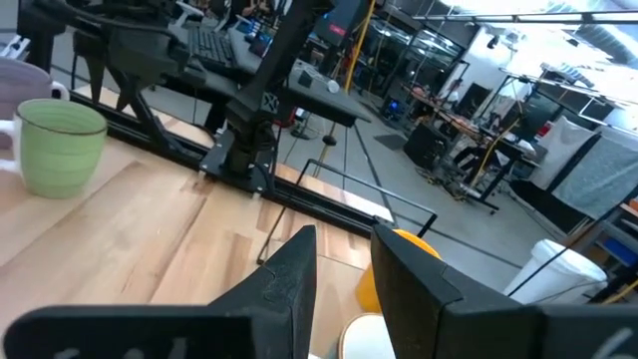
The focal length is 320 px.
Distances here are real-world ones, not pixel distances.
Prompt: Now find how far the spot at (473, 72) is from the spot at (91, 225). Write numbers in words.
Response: five hundred ninety-seven centimetres

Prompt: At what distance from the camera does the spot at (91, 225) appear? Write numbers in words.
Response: forty centimetres

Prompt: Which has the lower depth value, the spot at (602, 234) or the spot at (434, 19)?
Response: the spot at (602, 234)

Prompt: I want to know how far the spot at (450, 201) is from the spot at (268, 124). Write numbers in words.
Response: three hundred eighty-nine centimetres

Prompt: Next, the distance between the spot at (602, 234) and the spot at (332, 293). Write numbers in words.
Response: four hundred fifty centimetres

